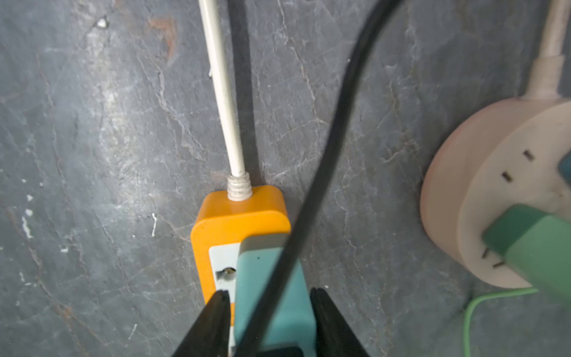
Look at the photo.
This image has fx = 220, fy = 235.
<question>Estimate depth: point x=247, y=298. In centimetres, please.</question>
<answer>8.0 centimetres</answer>
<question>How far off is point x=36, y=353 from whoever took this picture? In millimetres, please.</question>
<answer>148 millimetres</answer>
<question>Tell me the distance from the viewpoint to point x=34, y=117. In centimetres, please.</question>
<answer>10.4 centimetres</answer>
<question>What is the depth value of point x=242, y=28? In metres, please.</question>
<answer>0.106 metres</answer>
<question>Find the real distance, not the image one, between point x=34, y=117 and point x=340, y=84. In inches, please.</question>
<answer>6.3 inches</answer>
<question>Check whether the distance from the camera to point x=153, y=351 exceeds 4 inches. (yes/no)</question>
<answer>Yes</answer>
